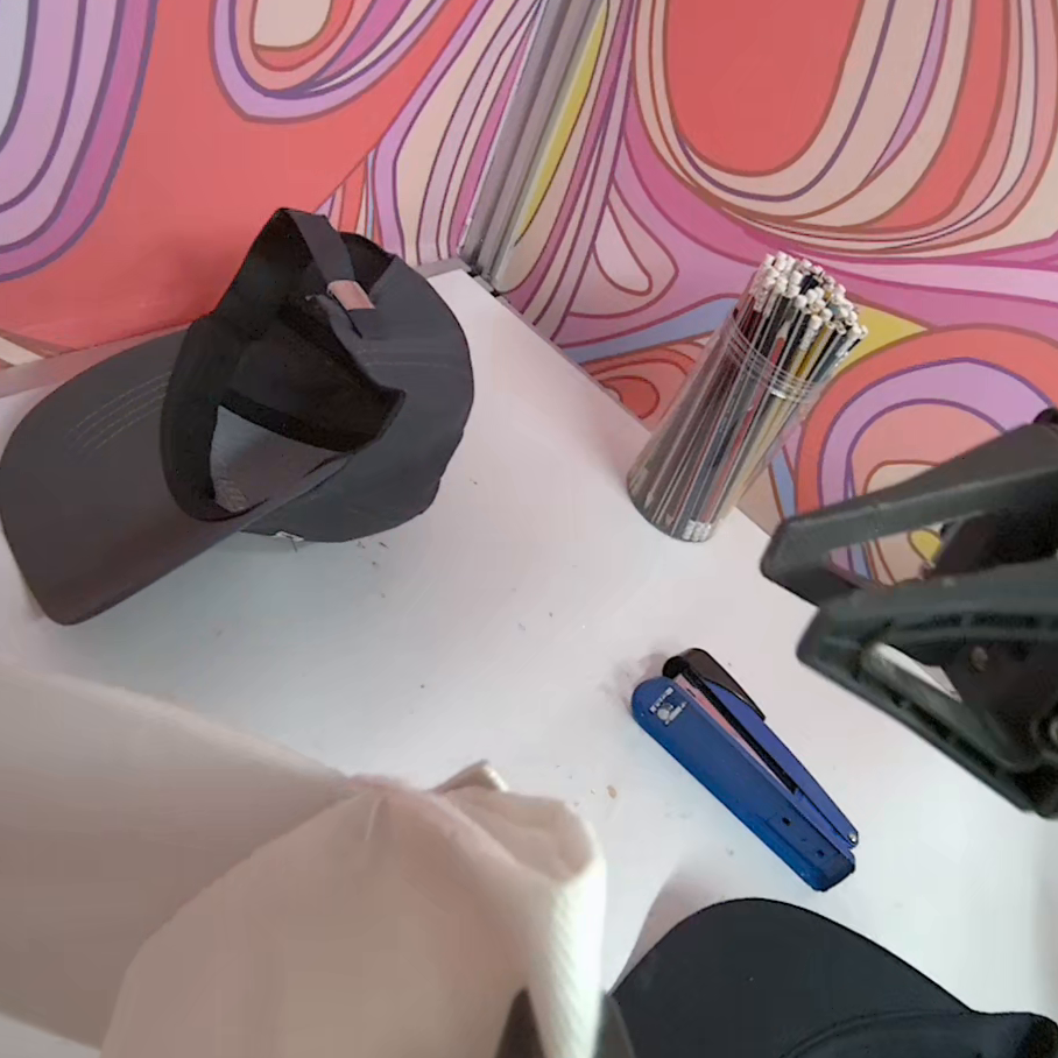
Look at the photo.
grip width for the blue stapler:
5.0cm.
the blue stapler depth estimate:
46.4cm.
